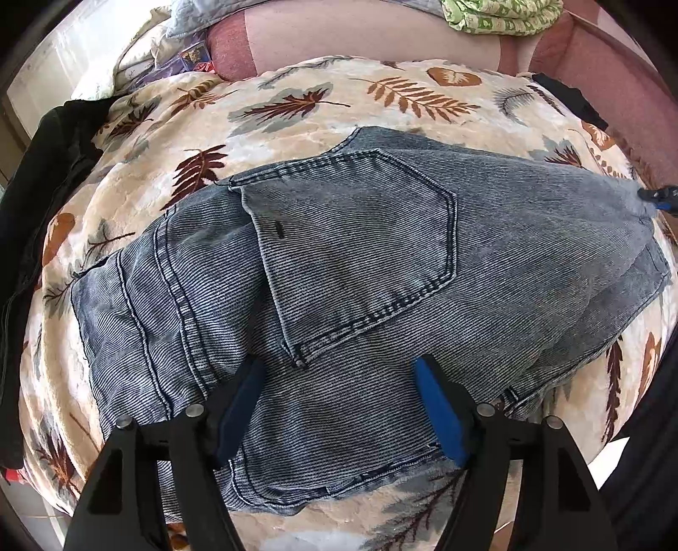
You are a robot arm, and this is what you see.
(1) Say the depth of the surface at (290, 351).
Solution: 103 mm, roughly.
(2) Depth order question: does the surface at (281, 460) come after the surface at (366, 67) going away from the camera?
Solution: no
(3) whats closer to the camera the surface at (160, 360) or the surface at (155, 154)
Solution: Should be the surface at (160, 360).
(4) Please tell me the depth of the surface at (195, 264) as seen from the camera.
Solution: Close to 106 mm.
(5) Estimate depth: the surface at (368, 400).
Solution: Somewhere near 96 mm.
(6) Could you work out the distance between the surface at (155, 154) and the surface at (160, 360)?
Solution: 274 mm or so.
(7) Measure the straight-line distance from the surface at (195, 264) to the surface at (366, 67).
Solution: Estimated: 446 mm.
